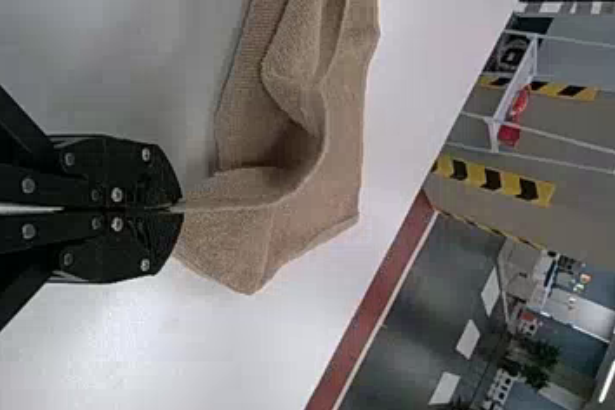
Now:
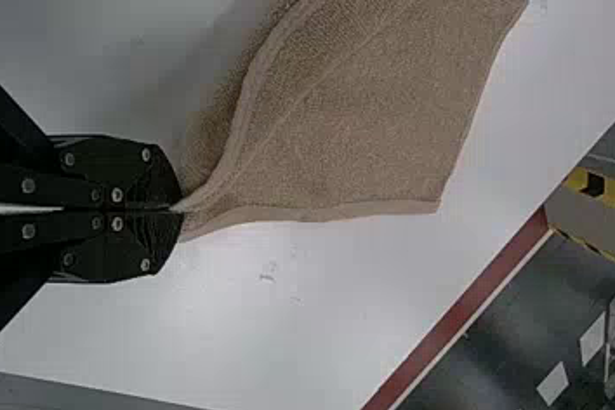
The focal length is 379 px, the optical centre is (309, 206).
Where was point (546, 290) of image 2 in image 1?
[444, 264]
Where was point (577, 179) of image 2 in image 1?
[445, 167]
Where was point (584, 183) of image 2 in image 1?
[451, 169]
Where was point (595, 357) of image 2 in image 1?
[495, 305]
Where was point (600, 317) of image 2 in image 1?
[492, 272]
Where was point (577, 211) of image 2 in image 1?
[451, 193]
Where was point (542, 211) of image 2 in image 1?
[424, 195]
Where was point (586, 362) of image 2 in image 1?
[490, 311]
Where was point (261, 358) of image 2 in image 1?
out of view
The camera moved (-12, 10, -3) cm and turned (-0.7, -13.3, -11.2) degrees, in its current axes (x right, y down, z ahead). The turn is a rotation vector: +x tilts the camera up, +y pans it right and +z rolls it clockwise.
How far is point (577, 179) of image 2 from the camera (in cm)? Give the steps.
In image 1: (445, 167)
Lens distortion: small
Without the rotation = (445, 167) rotated by (0.7, 13.3, 11.2) degrees = (562, 197)
Shift in y = 197 - 179 = 18 px
Pixels from centre = 197 - 206 = -9 px
Depth = (focal length × move down - pixels from centre × move ahead) / shift = (379 × 10 - (-9) × (-3)) / 18 = (3790 - 27) / 18 = 3763 / 18 = 209.1 cm
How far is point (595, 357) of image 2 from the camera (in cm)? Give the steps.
In image 1: (495, 305)
Lens distortion: small
Without the rotation = (495, 305) rotated by (0.7, 13.3, 11.2) degrees = (591, 364)
Shift in y = 364 - 357 = 7 px, too small to triangulate
Depth ≈ 685.1 cm
